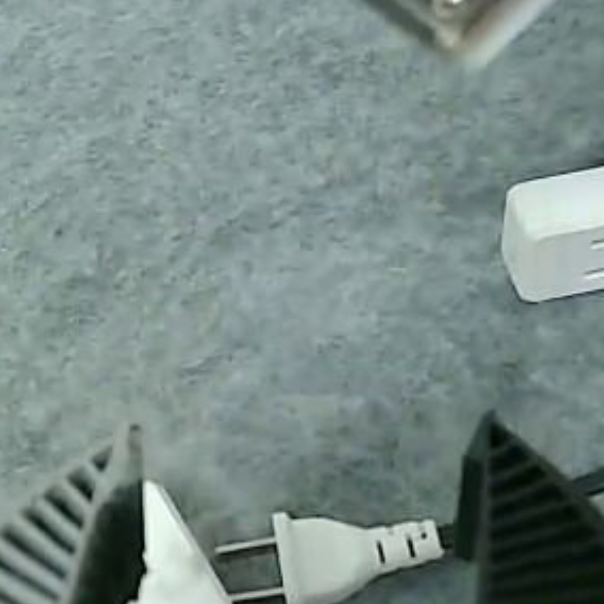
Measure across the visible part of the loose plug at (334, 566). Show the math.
Physical span: about 1.9 cm
Edges: (313, 518), (348, 595)
Span in pixels = sqrt((348 - 313)^2 + (595 - 518)^2) = 85 px
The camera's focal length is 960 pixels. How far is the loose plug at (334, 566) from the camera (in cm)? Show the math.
Depth = focal length * physical span / span in pixels = 960 * 1.9 / 85 = 21.5 cm
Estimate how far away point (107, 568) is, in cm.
10.1
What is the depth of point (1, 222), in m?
0.334
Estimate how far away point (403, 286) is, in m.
0.276
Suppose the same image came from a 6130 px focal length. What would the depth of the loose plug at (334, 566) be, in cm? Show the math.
Depth = focal length * physical span / span in pixels = 6130 * 1.9 / 85 = 137.0 cm
